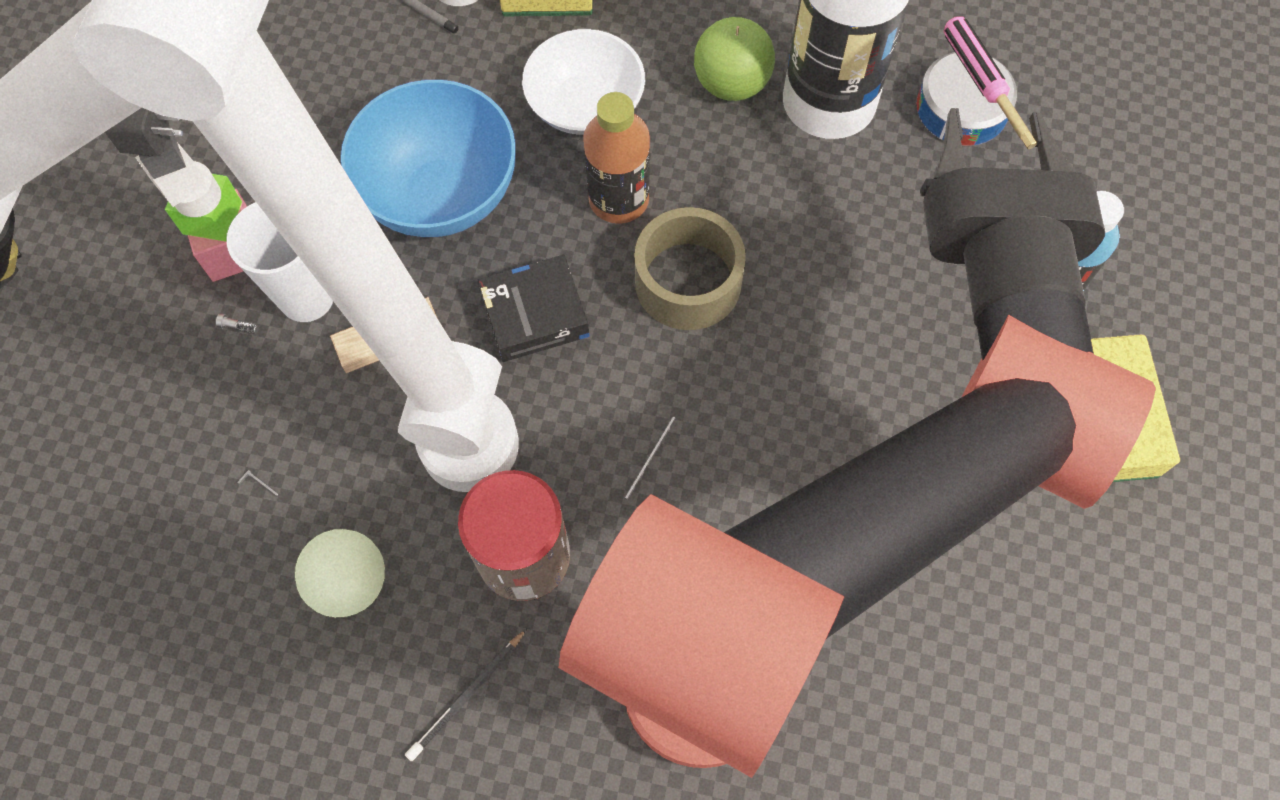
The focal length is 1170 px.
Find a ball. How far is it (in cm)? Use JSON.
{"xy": [339, 573], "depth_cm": 86.7}
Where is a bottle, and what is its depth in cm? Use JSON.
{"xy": [617, 160], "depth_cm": 96.2}
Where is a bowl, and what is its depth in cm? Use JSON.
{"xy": [430, 157], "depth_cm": 107.2}
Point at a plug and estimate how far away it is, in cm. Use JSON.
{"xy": [142, 133], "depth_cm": 84.8}
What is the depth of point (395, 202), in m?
1.053
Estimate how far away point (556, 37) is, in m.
1.084
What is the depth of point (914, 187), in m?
1.063
